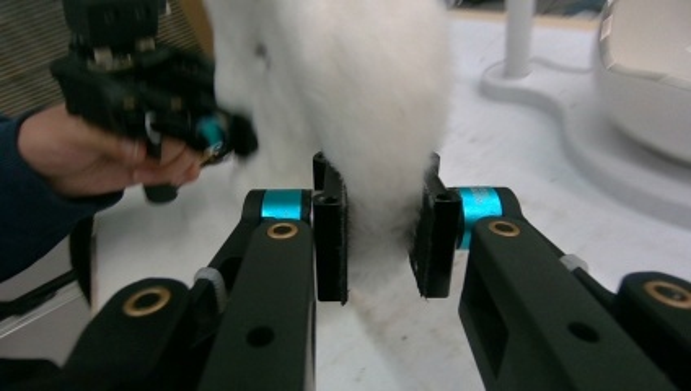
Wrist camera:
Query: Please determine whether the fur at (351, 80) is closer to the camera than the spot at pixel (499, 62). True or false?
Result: True
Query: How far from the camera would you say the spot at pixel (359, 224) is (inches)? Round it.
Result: Approximately 4 in
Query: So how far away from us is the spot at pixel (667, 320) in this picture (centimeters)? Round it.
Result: Approximately 5 cm
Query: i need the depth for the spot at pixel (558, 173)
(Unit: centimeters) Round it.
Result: Approximately 23 cm
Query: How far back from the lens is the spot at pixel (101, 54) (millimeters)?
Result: Approximately 202 mm
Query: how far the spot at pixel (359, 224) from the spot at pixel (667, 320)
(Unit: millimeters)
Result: Approximately 70 mm
